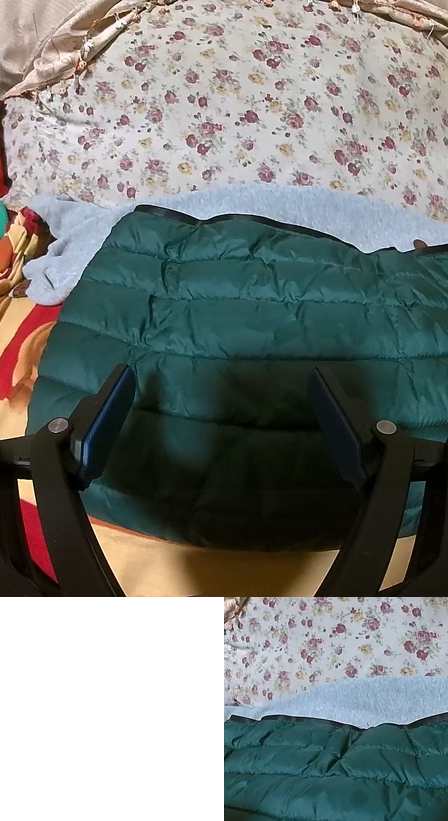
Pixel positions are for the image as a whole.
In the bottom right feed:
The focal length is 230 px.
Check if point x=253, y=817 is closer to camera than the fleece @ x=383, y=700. Yes
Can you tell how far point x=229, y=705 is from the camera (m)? 0.597 meters
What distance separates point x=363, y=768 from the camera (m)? 0.169 meters
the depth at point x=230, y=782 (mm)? 211 millimeters
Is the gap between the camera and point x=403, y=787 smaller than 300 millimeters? Yes
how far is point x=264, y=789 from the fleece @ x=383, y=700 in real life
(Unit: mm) 281 millimeters
